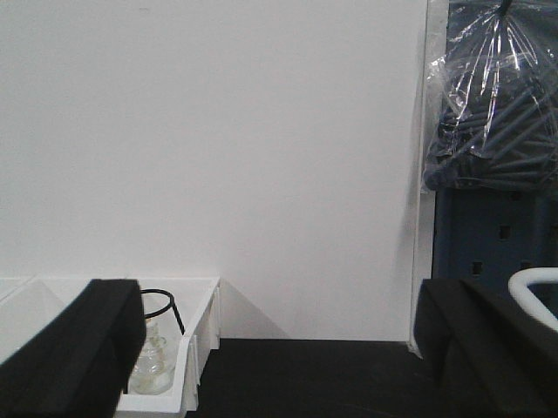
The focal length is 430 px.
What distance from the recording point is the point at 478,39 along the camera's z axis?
57.0cm

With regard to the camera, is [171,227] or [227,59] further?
[171,227]

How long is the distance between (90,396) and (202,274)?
2.118 ft

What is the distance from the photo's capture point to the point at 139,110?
25.87 inches

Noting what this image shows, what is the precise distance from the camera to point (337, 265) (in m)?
0.690

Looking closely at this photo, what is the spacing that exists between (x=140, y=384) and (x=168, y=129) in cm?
36.2

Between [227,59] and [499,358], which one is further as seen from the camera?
[227,59]

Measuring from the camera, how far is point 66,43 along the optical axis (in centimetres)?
64.1

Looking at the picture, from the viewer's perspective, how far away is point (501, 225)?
0.623 meters

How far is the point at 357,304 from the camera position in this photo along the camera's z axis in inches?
27.68

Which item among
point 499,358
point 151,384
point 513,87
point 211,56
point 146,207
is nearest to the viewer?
point 499,358

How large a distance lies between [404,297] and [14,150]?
0.658 metres

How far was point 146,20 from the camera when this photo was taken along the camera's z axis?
62.9cm

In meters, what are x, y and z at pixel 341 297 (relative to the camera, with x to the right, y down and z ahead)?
(0.101, 0.166, 0.702)

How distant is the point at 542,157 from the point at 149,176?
549mm

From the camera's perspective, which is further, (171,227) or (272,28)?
(171,227)

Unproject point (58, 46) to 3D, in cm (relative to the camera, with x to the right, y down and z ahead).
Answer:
(-32.4, -22.0, 64.3)

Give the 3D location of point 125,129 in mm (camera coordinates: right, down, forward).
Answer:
(-235, -101, 664)

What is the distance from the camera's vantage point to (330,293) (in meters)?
0.702

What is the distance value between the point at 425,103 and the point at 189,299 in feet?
1.536

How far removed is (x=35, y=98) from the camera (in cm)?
66.2

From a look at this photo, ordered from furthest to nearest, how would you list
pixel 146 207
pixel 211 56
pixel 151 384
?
pixel 146 207 > pixel 211 56 > pixel 151 384
